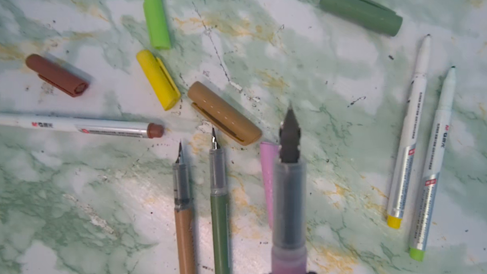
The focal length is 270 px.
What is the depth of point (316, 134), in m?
0.196
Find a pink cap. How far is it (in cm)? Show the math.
Pixel: (268, 149)
Edge pixels: (269, 142), (269, 228)
Size in pixels = 228 - 142 = 86 px
Actual size ~ 5.9 cm
Distance from the camera = focal length * actual size / size in pixels = 270 * 5.9 / 86 = 18.5 cm
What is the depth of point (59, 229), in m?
0.198
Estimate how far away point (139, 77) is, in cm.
19.7
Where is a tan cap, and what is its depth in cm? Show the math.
Pixel: (210, 104)
Edge pixels: (189, 89), (255, 141)
Size in pixels = sqrt((255 - 189)**2 + (141 - 89)**2) = 84 px
Actual size ~ 5.7 cm
Distance from the camera = focal length * actual size / size in pixels = 270 * 5.7 / 84 = 18.3 cm
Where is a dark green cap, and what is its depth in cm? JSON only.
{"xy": [340, 3], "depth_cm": 18.6}
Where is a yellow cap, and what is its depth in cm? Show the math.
Pixel: (153, 67)
Edge pixels: (143, 50), (174, 104)
Size in pixels = sqrt((174 - 143)**2 + (104 - 50)**2) = 62 px
Actual size ~ 4.2 cm
Distance from the camera = focal length * actual size / size in pixels = 270 * 4.2 / 62 = 18.3 cm
